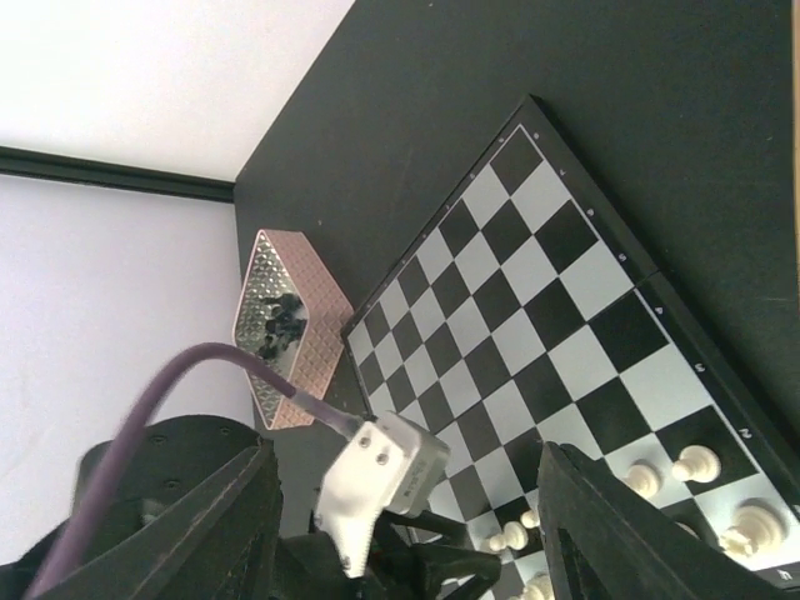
[request] What's the camera depth reading for the board, in centimeters?
[reply] 29.9 centimeters.
[request] What's the camera depth reading for the white pawn at <698, 465>, in centimeters?
[reply] 21.1 centimeters.
[request] I'm wondering whether the white pawn at <698, 465> is less wide than 3.3 centimeters.
[reply] Yes.
[request] What is the direct line distance between the board at <526, 324> and the white pawn at <698, 465>, in centimeters?
[reply] 11.7 centimeters.
